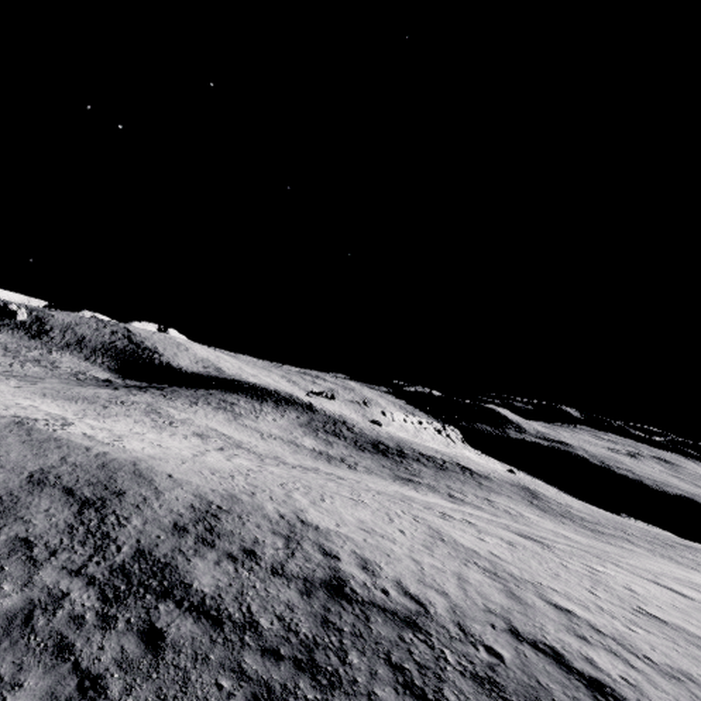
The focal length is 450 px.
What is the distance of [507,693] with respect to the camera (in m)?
8.15

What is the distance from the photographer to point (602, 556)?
22666mm

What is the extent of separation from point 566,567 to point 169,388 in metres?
73.2

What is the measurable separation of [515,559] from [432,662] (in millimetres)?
8977

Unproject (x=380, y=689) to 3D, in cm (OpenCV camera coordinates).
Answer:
(53, 573, 760)

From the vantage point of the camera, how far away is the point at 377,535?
1455 centimetres

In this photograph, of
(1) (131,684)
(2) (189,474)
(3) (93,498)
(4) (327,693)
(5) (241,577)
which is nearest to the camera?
(1) (131,684)

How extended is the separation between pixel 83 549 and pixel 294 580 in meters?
4.37

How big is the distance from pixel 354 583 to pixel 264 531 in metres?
3.02

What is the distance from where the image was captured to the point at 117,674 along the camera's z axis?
6.87m

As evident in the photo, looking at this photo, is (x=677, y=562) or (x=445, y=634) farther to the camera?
(x=677, y=562)

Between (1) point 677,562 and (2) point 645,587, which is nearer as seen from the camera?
(2) point 645,587

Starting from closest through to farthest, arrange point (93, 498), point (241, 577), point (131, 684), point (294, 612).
point (131, 684) → point (294, 612) → point (241, 577) → point (93, 498)

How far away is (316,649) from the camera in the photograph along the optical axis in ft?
27.0

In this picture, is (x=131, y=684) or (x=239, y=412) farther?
(x=239, y=412)

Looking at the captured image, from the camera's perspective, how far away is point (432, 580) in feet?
39.4

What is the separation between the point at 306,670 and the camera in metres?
7.69

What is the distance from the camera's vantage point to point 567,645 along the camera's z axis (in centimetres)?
1032

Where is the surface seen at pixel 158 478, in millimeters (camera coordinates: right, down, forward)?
(-5854, 4048, 14400)

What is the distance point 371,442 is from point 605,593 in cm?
5740

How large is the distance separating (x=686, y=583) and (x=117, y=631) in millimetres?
25685

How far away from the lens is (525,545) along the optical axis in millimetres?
19217

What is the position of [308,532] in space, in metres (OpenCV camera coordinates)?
(-1.16, 5.31, 13.13)
